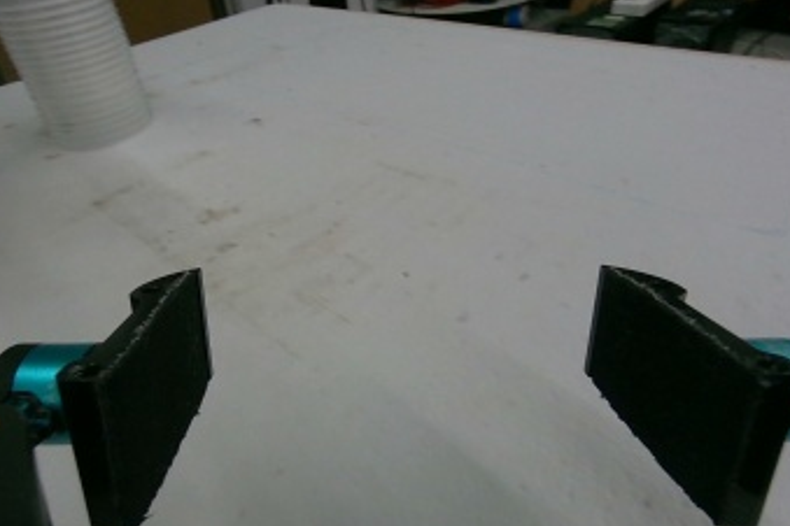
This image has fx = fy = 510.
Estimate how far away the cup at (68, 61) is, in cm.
31.9
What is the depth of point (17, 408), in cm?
6.5
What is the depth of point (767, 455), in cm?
6.5
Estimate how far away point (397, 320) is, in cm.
18.2
